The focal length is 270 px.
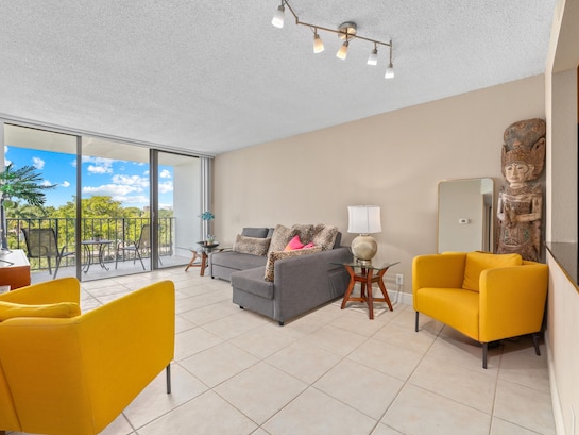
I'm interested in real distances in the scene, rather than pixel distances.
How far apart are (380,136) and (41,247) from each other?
17.8 ft

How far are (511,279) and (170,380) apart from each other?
95.1 inches

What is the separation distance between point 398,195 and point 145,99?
3.21 meters

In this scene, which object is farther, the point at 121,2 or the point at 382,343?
the point at 382,343

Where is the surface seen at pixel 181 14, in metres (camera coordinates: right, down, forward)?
(-0.70, -1.31, 1.72)

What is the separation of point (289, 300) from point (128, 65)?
8.57ft

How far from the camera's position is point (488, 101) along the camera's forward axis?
9.22ft

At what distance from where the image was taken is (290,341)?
236 centimetres

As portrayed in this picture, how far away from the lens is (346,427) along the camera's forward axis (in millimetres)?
1428

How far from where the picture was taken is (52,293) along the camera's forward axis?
60.8 inches

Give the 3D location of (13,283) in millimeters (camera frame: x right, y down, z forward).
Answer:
(-2154, 513, 2040)

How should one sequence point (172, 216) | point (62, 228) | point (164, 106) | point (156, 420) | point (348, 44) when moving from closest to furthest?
point (156, 420), point (348, 44), point (164, 106), point (62, 228), point (172, 216)

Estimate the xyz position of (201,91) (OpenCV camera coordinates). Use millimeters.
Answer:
(-944, -1338, 2842)

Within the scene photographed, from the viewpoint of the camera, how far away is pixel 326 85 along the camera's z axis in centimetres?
273

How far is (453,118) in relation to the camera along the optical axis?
3.01 metres

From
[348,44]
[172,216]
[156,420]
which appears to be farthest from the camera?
[172,216]

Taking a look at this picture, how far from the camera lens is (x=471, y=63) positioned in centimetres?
236

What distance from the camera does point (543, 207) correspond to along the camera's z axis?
2.49 metres

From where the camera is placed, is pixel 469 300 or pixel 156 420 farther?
pixel 469 300

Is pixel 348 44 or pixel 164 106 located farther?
pixel 164 106

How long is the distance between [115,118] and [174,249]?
395 cm

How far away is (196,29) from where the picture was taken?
1.86 m

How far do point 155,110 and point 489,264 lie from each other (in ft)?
12.9
